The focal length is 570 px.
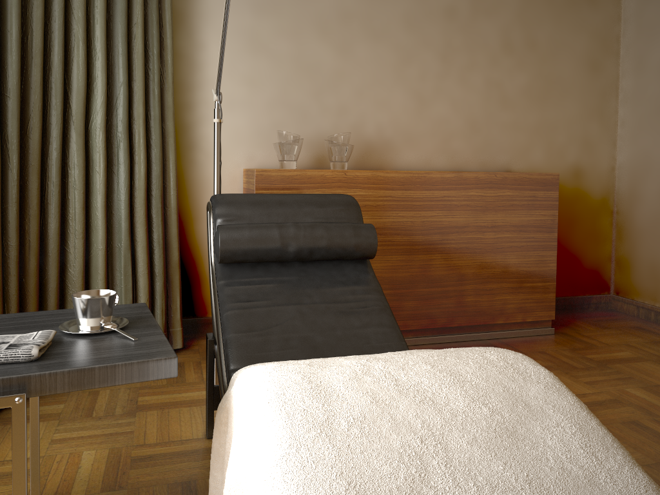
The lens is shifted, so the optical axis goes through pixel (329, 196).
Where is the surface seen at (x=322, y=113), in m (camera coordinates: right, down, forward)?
(-0.04, -0.47, 3.18)

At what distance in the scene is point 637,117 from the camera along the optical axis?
360 cm

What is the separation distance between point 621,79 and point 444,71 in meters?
1.27

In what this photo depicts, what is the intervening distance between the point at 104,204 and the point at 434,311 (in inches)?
66.4

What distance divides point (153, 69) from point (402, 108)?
1.42 m

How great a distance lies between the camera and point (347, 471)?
832 mm

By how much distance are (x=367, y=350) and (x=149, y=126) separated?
1.54 meters

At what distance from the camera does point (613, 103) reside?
147 inches

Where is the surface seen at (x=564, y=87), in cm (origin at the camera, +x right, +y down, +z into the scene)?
(149, -69, 362)

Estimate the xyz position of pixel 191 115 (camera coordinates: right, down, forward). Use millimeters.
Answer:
(-726, -426, 2988)

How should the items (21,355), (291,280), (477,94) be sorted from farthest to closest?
(477,94)
(291,280)
(21,355)

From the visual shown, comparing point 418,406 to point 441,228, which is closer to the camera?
point 418,406

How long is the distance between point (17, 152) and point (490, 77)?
2597mm

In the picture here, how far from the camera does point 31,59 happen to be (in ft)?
7.07

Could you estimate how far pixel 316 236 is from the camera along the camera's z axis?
1.96 metres

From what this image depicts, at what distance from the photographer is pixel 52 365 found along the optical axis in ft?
3.50

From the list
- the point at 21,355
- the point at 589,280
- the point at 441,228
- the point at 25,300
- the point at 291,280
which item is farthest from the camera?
the point at 589,280

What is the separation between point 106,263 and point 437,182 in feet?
5.33

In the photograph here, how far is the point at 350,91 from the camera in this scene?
3.22 metres

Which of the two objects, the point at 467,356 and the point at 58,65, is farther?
the point at 58,65

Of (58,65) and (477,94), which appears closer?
(58,65)

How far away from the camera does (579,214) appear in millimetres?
3697

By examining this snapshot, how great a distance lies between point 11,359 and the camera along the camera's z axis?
3.50ft
